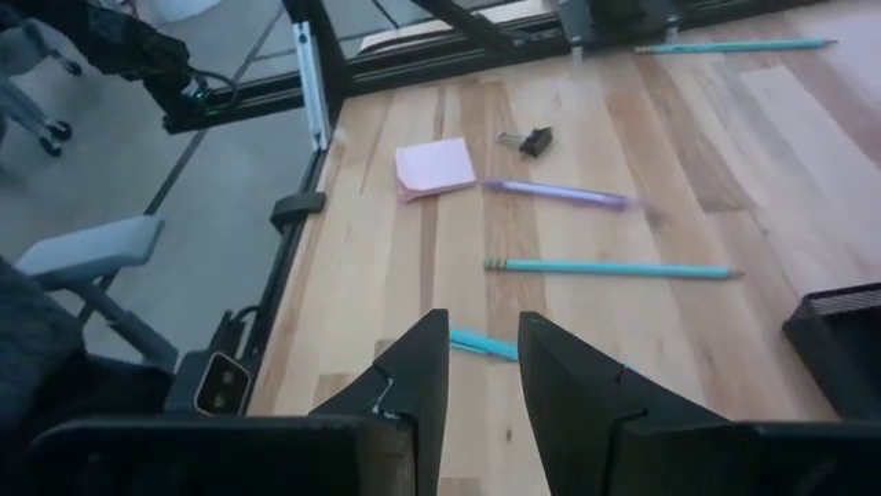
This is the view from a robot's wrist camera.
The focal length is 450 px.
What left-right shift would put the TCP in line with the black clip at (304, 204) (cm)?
left 15.5 centimeters
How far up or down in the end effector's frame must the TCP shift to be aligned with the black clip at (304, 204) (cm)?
down 6.3 centimeters
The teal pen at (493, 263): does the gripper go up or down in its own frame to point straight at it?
down
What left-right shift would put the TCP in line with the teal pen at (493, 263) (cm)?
right 3.1 centimeters
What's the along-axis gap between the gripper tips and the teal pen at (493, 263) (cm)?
approx. 24.3 centimeters
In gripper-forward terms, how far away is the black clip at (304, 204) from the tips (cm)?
approx. 35.8 centimeters
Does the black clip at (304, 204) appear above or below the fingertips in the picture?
above
